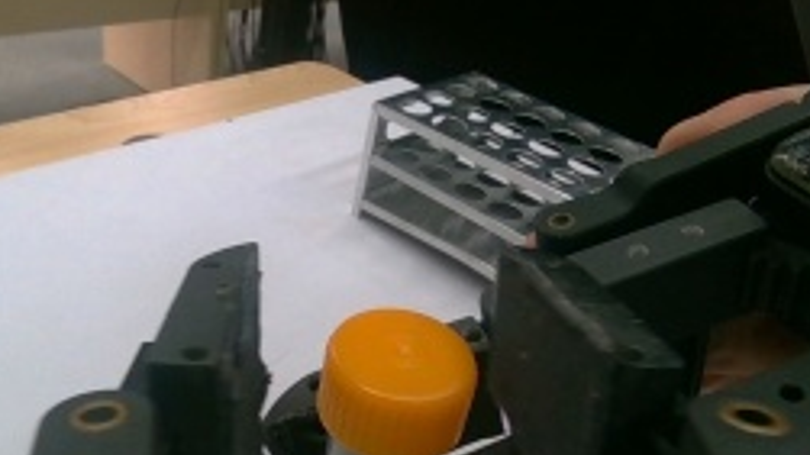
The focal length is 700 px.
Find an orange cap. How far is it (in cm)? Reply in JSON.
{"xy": [398, 382], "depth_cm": 9.0}
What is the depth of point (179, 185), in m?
0.426
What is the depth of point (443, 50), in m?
1.301
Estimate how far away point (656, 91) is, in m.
0.992
